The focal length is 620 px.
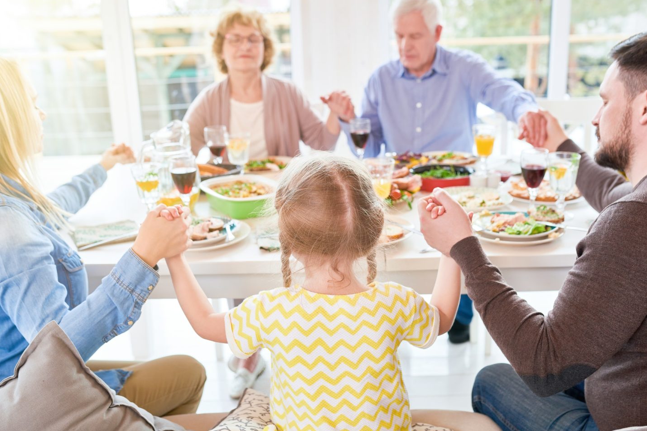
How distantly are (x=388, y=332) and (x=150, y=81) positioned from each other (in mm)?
3441

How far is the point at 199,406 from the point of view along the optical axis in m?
2.35

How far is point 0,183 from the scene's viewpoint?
1.26 meters

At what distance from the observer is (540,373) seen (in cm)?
102

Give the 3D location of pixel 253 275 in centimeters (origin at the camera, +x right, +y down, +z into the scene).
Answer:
(-17, 14, 148)

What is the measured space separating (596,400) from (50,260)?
1064mm

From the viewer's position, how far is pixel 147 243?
1220 millimetres

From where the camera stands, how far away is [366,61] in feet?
12.9

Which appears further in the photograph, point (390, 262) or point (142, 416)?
point (390, 262)

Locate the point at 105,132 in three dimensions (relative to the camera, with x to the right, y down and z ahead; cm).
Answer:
(-145, -55, 413)

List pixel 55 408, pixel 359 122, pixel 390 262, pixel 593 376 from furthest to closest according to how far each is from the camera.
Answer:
pixel 359 122, pixel 390 262, pixel 593 376, pixel 55 408

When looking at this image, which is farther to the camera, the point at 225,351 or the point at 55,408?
the point at 225,351

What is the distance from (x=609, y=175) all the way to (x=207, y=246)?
1.07 metres

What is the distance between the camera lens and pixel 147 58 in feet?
13.2

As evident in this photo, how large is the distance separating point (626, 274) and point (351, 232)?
45cm

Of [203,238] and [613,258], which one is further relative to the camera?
[203,238]

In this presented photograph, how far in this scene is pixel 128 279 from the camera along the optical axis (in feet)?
3.92

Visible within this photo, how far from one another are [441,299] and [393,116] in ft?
6.65

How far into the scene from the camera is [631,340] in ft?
3.42

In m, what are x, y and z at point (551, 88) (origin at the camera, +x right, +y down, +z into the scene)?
(1.49, -0.84, 4.03)

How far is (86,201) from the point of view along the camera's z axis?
1857mm

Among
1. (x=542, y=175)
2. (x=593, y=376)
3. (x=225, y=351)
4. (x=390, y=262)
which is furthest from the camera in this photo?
(x=225, y=351)

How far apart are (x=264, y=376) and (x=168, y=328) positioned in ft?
2.34
